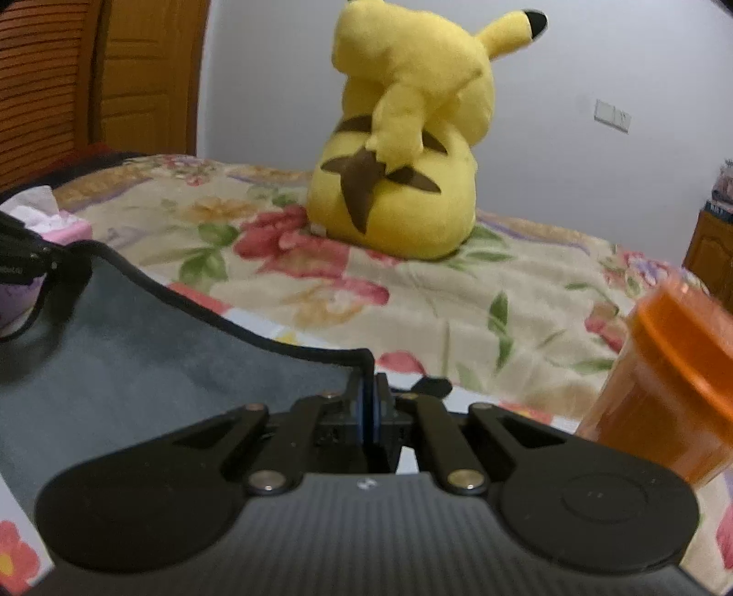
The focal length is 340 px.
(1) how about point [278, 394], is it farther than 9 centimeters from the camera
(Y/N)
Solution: Y
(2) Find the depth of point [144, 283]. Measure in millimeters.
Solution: 193 millimeters
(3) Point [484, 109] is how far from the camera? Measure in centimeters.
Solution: 39.8 centimeters
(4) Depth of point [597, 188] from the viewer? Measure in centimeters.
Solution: 110.5 centimeters
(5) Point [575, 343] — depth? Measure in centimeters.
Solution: 31.5 centimeters
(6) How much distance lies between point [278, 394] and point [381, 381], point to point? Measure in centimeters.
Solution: 6.9 centimeters
